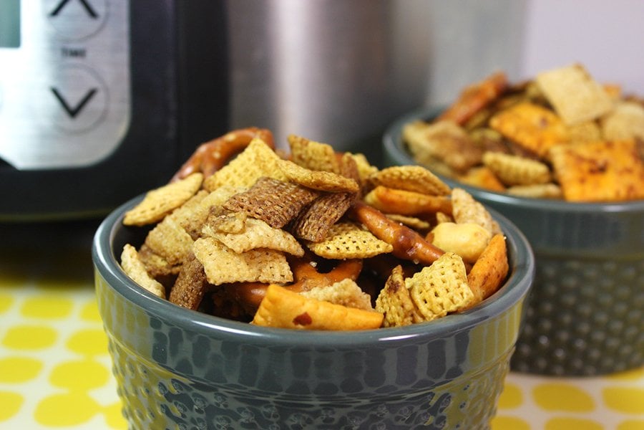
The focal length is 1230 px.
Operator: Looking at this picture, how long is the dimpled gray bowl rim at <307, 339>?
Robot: 91 mm.
